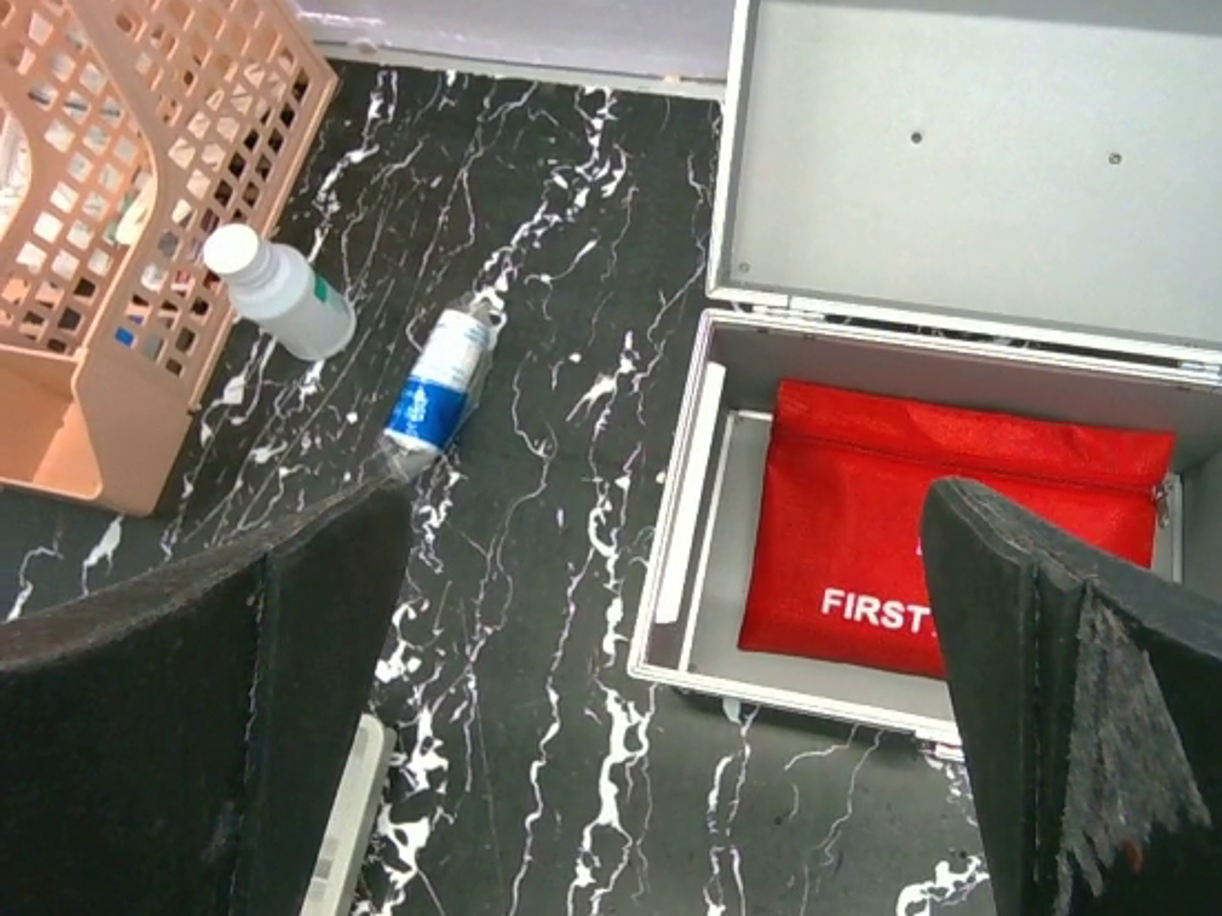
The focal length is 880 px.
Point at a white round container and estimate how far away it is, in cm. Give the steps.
Position in the image: (278, 291)
Edge pixels: (248, 318), (305, 262)
Span in pixels = sqrt((305 - 248)**2 + (318 - 262)**2) = 80 px
True span ~ 4.3 cm
Depth = focal length * true span / span in pixels = 880 * 4.3 / 80 = 47.3 cm
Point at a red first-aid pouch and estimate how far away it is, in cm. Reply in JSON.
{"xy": [854, 458], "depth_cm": 42.2}
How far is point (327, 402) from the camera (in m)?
0.518
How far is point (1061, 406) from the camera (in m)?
0.405
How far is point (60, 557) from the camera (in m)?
0.497
